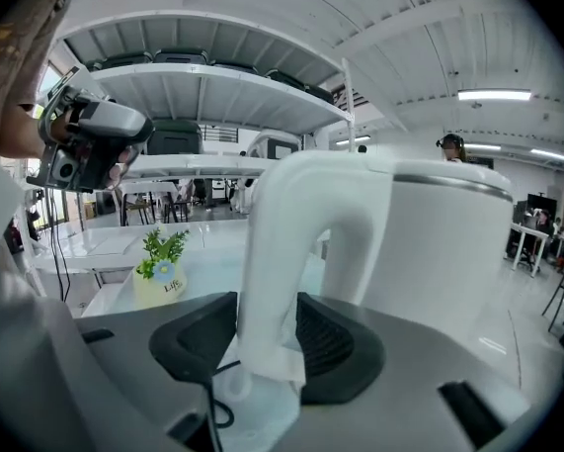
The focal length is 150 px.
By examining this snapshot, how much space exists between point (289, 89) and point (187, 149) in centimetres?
61.9

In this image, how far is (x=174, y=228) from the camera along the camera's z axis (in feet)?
2.711

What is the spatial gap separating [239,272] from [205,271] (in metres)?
0.107

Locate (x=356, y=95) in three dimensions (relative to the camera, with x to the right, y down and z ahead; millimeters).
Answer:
(2015, -3384, 2958)

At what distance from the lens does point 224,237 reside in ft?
2.483

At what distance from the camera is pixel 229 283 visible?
389mm

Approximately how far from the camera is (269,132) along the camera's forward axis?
799 mm

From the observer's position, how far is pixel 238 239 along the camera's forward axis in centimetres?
74.4

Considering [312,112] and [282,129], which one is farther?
[282,129]

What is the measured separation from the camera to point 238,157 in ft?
1.908

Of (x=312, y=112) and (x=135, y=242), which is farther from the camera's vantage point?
(x=312, y=112)

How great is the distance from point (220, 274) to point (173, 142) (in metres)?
0.665

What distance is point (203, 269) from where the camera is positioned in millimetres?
437

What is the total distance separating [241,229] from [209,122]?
34.44 inches

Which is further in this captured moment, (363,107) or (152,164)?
(363,107)

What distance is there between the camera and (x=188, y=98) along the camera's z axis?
59.4cm

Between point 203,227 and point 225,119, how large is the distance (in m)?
0.827

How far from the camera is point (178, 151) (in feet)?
1.932

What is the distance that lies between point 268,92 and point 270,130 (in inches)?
8.83

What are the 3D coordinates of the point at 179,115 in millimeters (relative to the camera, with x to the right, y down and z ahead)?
(-715, -786, 762)

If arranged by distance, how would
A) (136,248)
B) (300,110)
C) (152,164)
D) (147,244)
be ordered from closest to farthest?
1. (147,244)
2. (152,164)
3. (136,248)
4. (300,110)

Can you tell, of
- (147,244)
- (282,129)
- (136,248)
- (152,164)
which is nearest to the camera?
(147,244)

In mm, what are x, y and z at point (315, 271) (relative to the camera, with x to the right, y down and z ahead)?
(113, 152, 487)
